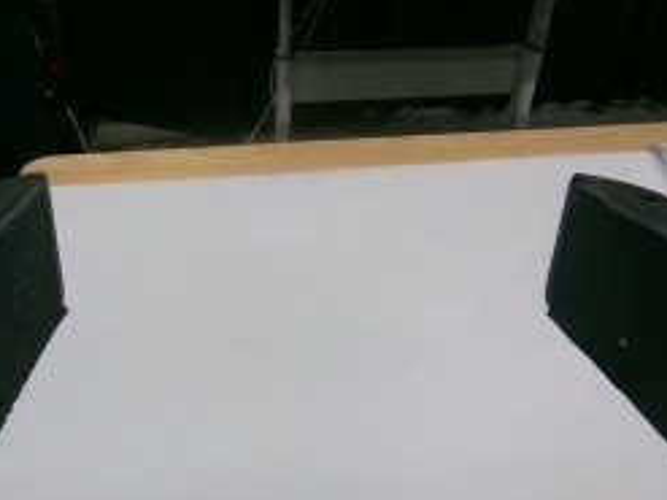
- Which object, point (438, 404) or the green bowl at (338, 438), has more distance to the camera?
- Not found
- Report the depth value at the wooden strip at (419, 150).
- 51.1 centimeters
